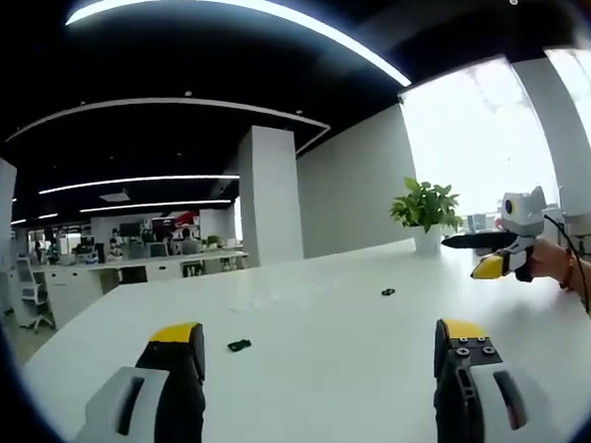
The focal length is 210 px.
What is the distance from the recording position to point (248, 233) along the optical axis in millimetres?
2784

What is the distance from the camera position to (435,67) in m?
1.608

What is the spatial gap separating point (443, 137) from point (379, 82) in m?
1.080

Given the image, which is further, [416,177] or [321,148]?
[321,148]

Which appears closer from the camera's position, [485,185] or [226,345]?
[226,345]

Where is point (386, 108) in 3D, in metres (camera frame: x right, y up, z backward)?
(1.229, 1.591, -2.430)

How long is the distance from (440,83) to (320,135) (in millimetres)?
2214

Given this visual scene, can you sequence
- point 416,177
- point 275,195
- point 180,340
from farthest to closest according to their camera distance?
point 275,195
point 416,177
point 180,340

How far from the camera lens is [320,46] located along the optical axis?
5.364ft

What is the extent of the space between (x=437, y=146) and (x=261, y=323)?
2.547 meters

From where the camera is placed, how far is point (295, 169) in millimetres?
3102

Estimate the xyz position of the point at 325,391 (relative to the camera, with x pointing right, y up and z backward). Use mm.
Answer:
(24, -157, -147)

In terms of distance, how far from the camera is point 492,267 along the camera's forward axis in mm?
163

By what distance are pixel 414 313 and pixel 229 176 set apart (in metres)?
4.954

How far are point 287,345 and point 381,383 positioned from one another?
14.4 centimetres

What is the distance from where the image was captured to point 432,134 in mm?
1957

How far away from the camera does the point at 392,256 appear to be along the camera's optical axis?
82.9 centimetres

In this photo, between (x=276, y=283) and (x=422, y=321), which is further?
(x=276, y=283)

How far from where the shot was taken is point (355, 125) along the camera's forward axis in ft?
9.611

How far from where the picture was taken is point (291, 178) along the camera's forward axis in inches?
119.55

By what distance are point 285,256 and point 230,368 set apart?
2.548 m

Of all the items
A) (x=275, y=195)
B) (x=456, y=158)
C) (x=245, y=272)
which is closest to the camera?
(x=245, y=272)

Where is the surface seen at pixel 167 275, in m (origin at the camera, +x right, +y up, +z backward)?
(-1.295, -0.527, -1.782)
